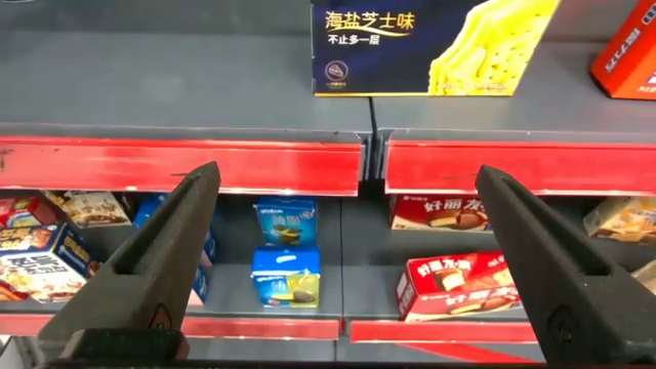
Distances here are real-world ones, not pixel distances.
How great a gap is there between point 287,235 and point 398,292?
0.213 metres

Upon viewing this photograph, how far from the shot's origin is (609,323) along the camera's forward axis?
6.6 centimetres

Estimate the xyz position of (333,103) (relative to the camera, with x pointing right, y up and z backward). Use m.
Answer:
(0.005, 0.065, -0.268)

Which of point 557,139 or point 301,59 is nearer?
point 557,139

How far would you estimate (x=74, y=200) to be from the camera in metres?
0.599

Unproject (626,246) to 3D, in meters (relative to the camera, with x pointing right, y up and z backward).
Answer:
(0.567, -0.117, -0.630)

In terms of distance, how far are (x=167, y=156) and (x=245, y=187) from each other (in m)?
0.061

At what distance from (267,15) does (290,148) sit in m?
0.203

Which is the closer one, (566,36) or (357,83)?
(357,83)

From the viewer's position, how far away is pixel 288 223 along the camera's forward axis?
0.564 meters

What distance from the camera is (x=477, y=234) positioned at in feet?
2.140

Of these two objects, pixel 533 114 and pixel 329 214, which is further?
pixel 329 214

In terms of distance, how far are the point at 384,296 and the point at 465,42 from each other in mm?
455

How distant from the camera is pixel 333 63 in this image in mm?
249

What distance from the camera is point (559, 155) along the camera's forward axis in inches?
9.55

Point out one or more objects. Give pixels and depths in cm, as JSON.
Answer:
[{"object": "navy cracker box", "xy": [431, 46], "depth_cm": 23.8}]

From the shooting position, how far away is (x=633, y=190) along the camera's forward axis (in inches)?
10.01

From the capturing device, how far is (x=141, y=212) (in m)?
0.524
